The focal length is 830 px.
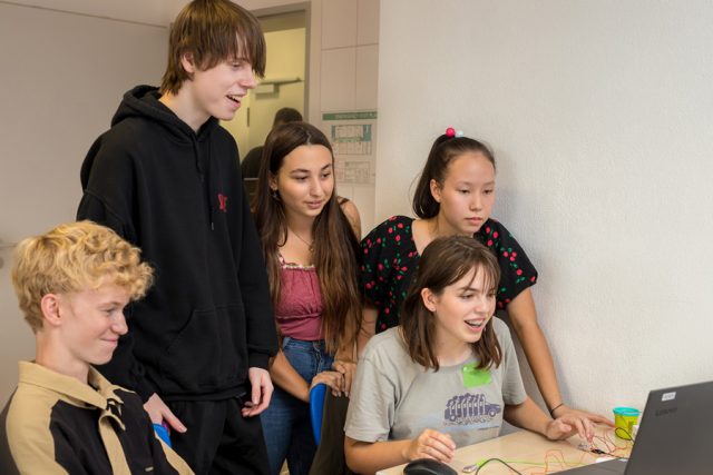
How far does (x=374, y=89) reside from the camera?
148 inches

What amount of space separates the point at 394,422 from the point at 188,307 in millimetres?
592

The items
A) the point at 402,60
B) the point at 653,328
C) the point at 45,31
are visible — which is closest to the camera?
the point at 653,328

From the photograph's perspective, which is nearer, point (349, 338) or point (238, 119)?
point (349, 338)

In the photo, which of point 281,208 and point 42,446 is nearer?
point 42,446

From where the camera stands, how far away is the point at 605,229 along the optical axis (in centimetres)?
233

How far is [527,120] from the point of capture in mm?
2500

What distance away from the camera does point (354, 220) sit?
2674mm

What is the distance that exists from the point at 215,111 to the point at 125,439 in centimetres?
77

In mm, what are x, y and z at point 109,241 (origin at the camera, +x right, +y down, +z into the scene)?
(-491, 9, 1645)

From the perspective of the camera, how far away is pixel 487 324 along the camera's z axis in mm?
2166

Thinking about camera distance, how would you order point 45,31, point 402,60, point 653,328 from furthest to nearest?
point 45,31 → point 402,60 → point 653,328

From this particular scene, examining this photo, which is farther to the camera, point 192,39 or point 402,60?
point 402,60

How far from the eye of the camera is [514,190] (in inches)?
101

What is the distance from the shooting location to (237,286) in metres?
2.07

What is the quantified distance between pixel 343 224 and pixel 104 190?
895mm

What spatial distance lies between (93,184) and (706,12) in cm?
156

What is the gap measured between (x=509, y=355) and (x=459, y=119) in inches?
33.0

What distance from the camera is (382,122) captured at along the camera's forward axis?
2.88m

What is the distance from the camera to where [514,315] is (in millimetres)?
2463

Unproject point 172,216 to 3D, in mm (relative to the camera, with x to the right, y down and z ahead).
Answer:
(-425, -49, 1907)

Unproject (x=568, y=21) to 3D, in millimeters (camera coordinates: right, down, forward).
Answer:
(611, -622, 2379)

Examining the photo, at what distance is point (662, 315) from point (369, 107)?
1.94 m
